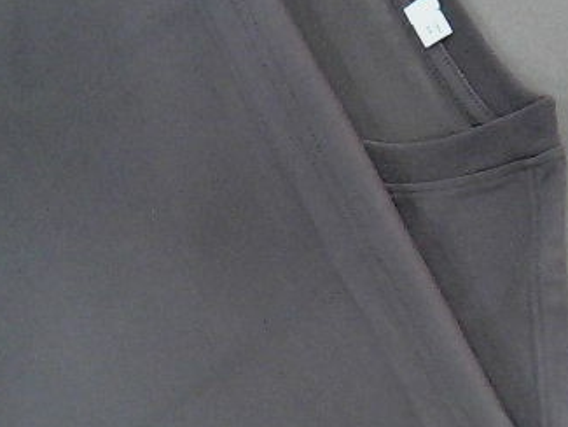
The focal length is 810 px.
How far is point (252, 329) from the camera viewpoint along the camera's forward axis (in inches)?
13.92

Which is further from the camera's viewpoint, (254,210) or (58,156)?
(58,156)

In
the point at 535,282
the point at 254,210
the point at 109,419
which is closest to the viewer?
the point at 535,282

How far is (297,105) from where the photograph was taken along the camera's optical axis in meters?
0.341

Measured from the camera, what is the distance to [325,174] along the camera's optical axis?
0.336 metres

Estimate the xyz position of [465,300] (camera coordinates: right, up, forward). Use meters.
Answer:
(0.071, -0.034, 0.311)

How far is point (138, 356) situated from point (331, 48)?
0.165m

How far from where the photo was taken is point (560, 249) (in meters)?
0.298

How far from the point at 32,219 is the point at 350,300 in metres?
0.176

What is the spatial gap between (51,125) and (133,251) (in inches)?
3.12

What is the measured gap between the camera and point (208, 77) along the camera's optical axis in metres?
0.369

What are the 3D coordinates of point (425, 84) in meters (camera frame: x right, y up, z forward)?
(0.056, 0.051, 0.320)

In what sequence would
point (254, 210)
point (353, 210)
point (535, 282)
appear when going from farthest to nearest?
point (254, 210) → point (353, 210) → point (535, 282)

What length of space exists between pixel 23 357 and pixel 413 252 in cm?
21.4

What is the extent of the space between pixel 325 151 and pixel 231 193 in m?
0.053

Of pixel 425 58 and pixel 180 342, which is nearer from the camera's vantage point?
pixel 425 58

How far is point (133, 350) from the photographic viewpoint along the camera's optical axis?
0.380 m

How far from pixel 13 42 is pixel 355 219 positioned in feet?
0.683

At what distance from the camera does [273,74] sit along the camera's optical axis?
0.346 m

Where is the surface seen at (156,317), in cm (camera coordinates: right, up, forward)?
(-5.9, -4.8, 37.6)

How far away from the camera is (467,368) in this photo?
1.007 feet

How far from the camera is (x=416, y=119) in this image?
322 millimetres

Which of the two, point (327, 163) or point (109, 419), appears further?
point (109, 419)
